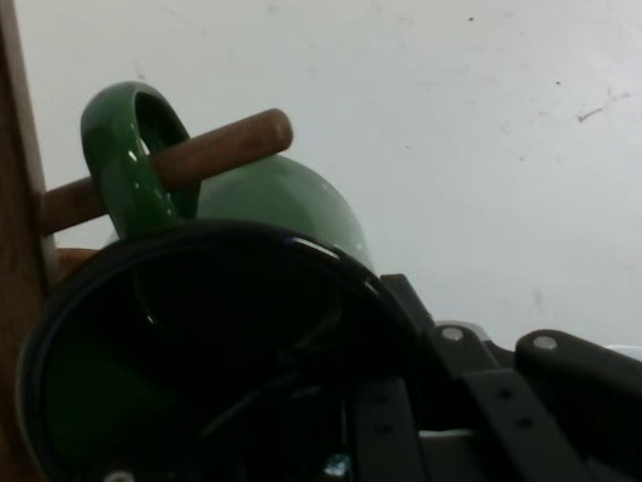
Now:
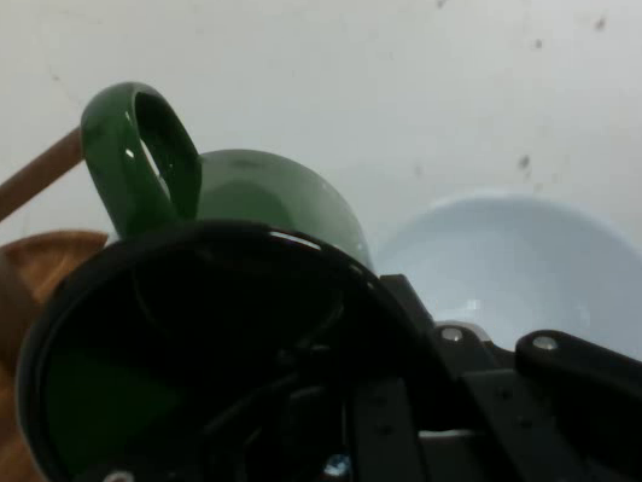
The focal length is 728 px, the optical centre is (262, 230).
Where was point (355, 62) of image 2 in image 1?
[480, 154]
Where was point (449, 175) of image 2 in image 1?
[573, 314]
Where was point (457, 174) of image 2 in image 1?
[583, 315]
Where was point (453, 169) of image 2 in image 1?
[578, 308]
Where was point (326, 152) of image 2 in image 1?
[432, 246]
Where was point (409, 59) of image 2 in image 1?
[541, 168]
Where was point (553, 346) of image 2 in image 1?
on the gripper
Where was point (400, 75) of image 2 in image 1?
[528, 183]
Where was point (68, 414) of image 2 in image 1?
moved
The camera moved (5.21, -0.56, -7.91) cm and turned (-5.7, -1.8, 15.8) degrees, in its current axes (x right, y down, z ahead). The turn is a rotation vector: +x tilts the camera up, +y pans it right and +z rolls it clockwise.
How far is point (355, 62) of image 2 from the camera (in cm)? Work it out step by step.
Same point in image 1: (480, 154)
Lens distortion: small
Corrected for the turn = (480, 154) rotated by (5.7, 1.8, -15.8) degrees = (469, 18)
Parallax in x = 469 - 355 = 114 px
Pixels from centre = 469 - 262 = 207 px
Depth = (focal length · move right - pixels from centre · move ahead) / parallax = (728 · 5.21 - 207 · (-7.91)) / 114 = (3792.88 - (-1637.37)) / 114 = 5430.25 / 114 = 47.6 cm
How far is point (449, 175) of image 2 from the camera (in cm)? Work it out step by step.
Same point in image 1: (573, 314)
Lens distortion: small
Corrected for the turn = (573, 314) rotated by (5.7, 1.8, -15.8) degrees = (601, 151)
Parallax in x = 601 - 449 = 152 px
Pixels from centre = 601 - 262 = 339 px
Depth = (focal length · move right - pixels from centre · move ahead) / parallax = (728 · 5.21 - 339 · (-7.91)) / 152 = (3792.88 - (-2681.49)) / 152 = 6474.37 / 152 = 42.6 cm
